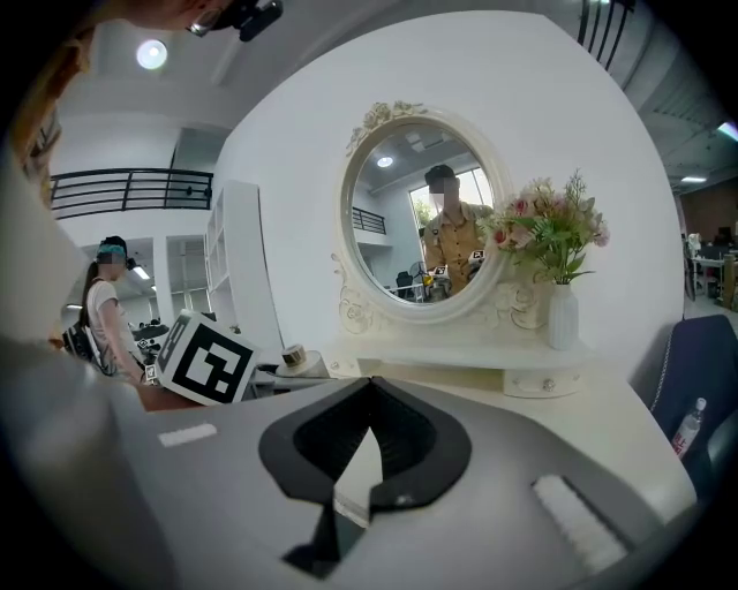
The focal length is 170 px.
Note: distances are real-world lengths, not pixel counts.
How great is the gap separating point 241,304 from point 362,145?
1015mm

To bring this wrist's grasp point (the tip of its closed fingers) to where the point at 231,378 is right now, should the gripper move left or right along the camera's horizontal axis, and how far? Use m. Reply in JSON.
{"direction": "left", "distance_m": 0.106}

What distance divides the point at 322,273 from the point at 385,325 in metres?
0.330

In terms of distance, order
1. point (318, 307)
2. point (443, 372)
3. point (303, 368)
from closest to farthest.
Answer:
point (303, 368), point (443, 372), point (318, 307)

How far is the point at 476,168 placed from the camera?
1.086ft

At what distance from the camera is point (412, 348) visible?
0.442 meters

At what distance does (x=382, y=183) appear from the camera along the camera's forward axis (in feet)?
1.621

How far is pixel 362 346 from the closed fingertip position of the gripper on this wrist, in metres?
0.453

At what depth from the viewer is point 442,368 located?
1.485 ft

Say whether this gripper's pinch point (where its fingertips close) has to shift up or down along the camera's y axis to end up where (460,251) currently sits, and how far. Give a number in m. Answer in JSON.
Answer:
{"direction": "up", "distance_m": 0.156}

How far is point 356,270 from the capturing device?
0.570m

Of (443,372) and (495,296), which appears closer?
(495,296)

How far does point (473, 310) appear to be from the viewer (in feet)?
1.287

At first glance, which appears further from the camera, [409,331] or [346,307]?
[346,307]

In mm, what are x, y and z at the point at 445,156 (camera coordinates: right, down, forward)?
(201, -364, 372)

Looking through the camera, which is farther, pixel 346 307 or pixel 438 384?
pixel 346 307

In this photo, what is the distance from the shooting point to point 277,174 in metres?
0.825

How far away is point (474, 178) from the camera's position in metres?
0.342

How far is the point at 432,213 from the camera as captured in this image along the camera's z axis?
0.429 meters

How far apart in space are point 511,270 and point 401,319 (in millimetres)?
312

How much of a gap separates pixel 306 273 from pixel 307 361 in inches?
23.67

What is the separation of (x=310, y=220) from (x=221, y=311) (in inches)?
50.22

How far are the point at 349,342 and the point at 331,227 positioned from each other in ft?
1.392

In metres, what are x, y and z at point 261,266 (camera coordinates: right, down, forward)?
(-0.706, -0.167, 1.014)

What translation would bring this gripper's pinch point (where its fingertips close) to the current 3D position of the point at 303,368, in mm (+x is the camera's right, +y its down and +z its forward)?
(-77, 43, 96)

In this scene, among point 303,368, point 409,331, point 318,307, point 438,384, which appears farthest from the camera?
point 318,307

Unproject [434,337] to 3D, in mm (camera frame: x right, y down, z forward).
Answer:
(180, 125, 463)
